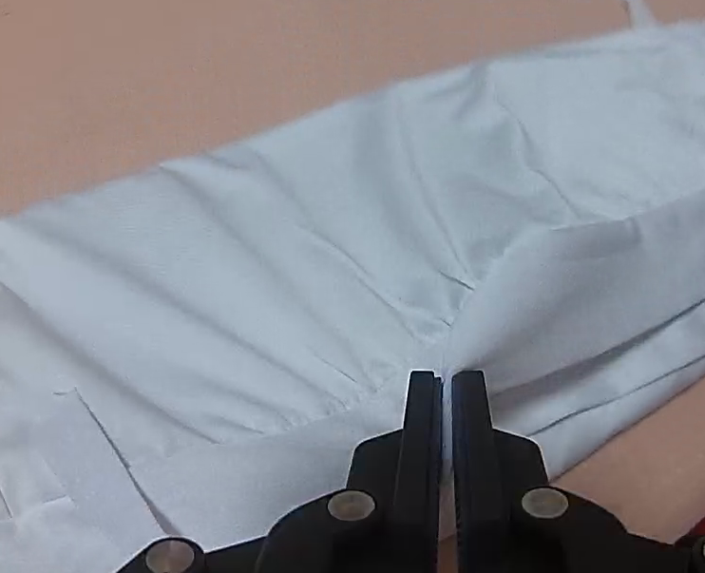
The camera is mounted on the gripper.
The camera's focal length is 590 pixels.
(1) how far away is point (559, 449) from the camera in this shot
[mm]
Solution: 170
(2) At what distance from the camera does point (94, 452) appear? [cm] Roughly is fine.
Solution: 16
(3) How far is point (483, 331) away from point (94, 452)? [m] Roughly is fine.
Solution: 0.12
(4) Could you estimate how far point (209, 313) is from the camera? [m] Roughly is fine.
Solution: 0.18
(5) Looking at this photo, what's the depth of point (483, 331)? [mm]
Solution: 165
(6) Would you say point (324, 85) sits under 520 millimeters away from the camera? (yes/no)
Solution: Yes.
